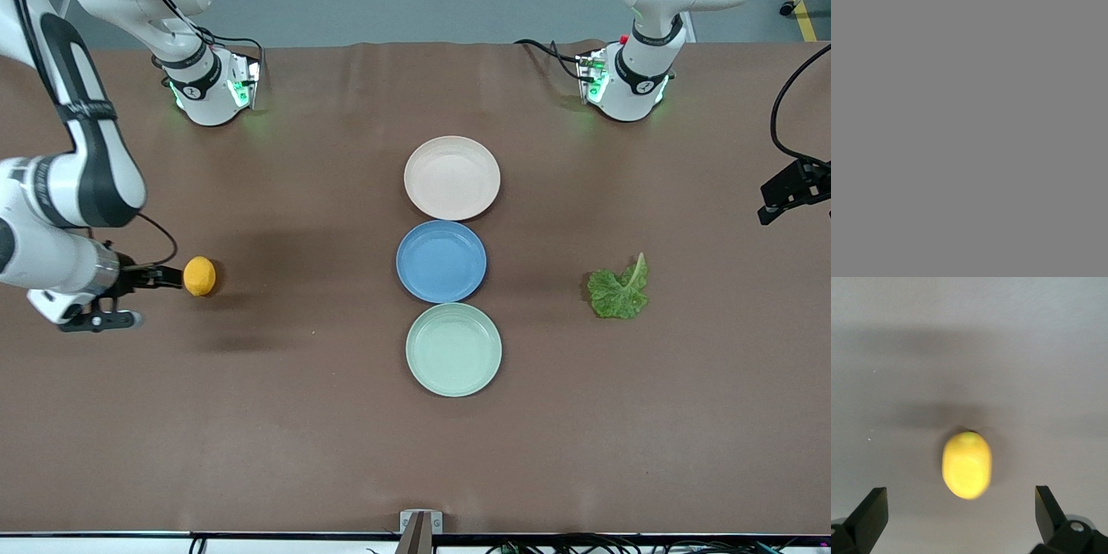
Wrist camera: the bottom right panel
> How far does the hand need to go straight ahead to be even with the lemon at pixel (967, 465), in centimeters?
12.2 cm.
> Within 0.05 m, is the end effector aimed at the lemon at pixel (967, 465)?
Yes.
